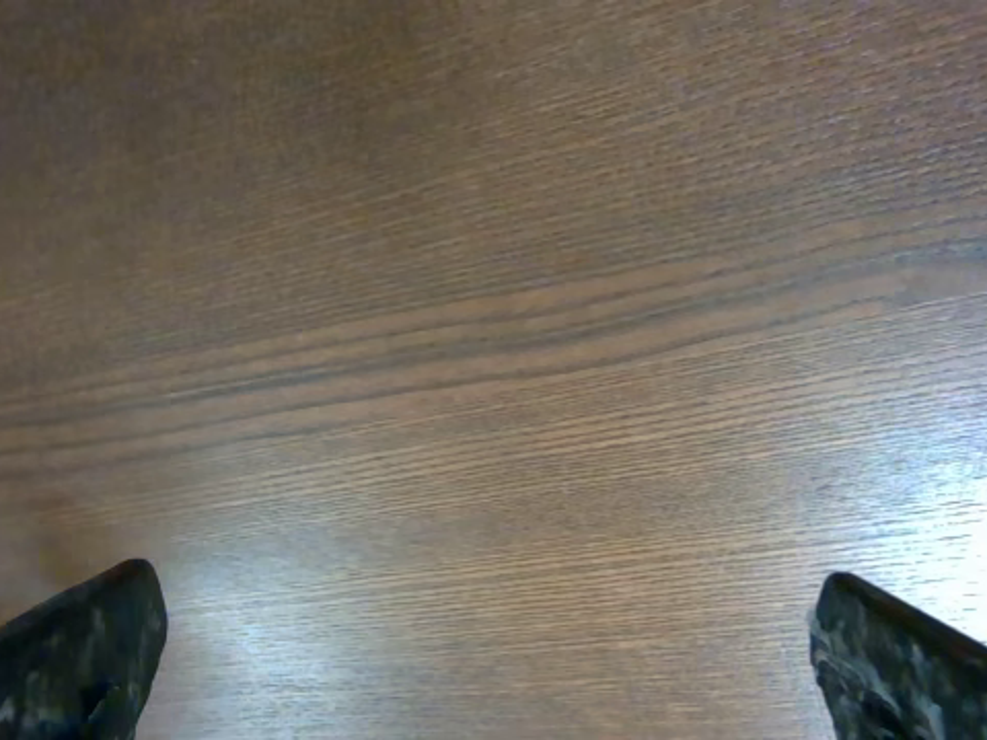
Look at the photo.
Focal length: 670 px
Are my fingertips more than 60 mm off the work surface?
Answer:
Yes
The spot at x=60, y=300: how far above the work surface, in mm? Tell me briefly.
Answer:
The spot at x=60, y=300 is 0 mm above the work surface.
